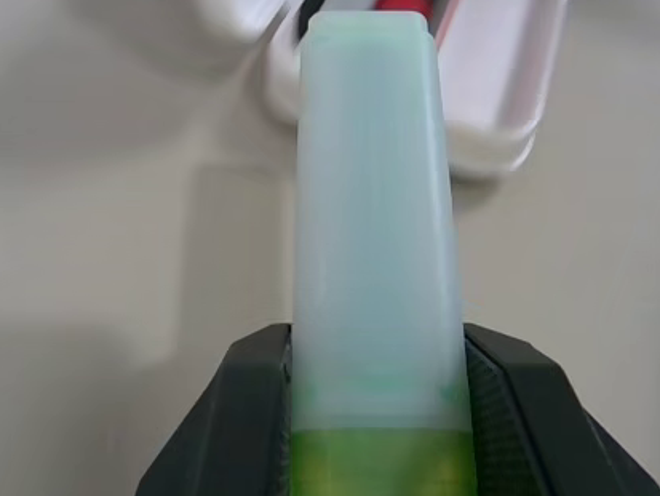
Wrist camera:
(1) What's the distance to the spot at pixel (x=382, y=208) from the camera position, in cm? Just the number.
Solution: 9.5
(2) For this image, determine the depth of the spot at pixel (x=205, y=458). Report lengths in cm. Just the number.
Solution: 6.2
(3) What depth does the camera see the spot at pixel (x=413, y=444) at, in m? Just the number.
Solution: 0.077
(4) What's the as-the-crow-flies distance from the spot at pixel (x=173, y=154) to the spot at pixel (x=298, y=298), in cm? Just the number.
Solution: 7.4
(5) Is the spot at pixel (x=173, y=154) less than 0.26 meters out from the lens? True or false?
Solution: True.
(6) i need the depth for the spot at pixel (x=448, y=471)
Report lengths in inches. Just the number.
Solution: 3.0
